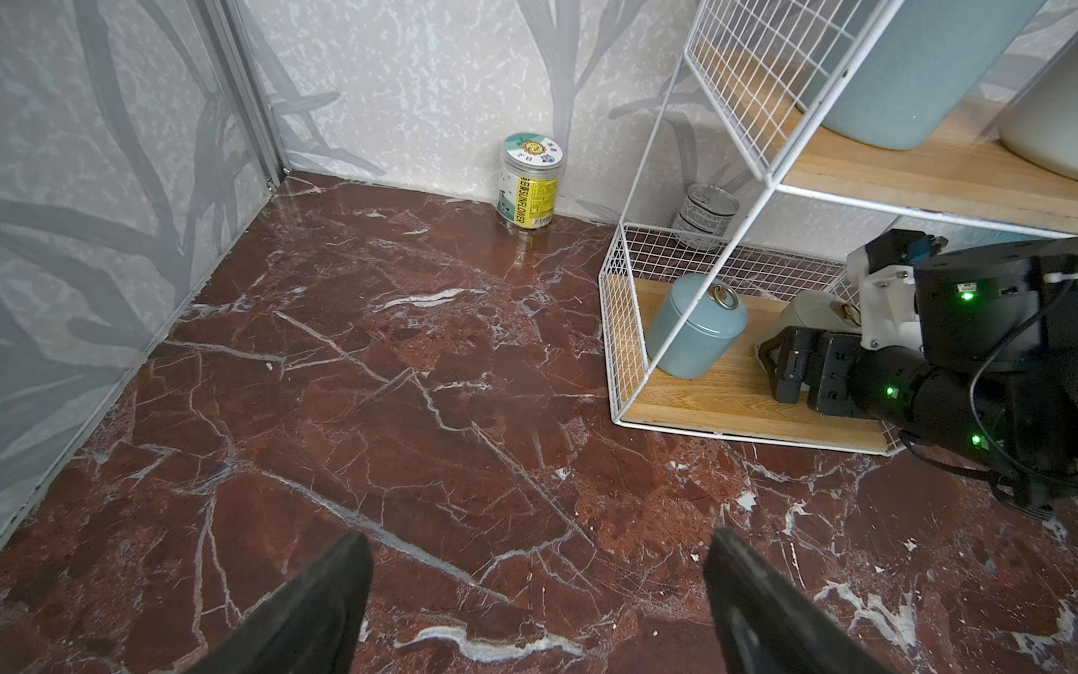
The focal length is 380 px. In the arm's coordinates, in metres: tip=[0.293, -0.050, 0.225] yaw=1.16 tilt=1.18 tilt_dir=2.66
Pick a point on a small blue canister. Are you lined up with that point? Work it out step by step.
Small blue canister: pixel (716, 321)
Spot straight below the gripper: (481, 629)
Offset right in the picture ≈ 0.185 m
Offset up in the picture ≈ 0.206 m
Picture right, in the arm's axes = (cos(yaw), sin(yaw)) = (cos(1.16), sin(1.16)) = (0.399, 0.917)
Picture up, in the arm's axes = (-sin(yaw), cos(yaw)) = (-0.917, 0.399)
Move = offset right × picture right + offset up × picture up = 0.185 × (0.399, 0.917) + 0.206 × (-0.917, 0.399) = (-0.115, 0.252) m
Target = tip + move = (0.293, -0.050) + (-0.115, 0.252) = (0.178, 0.202) m
Length of the move = √((-0.115)² + 0.252²) = 0.277 m
Lined up (within 0.02 m)? 0.277 ≥ 0.02, so no
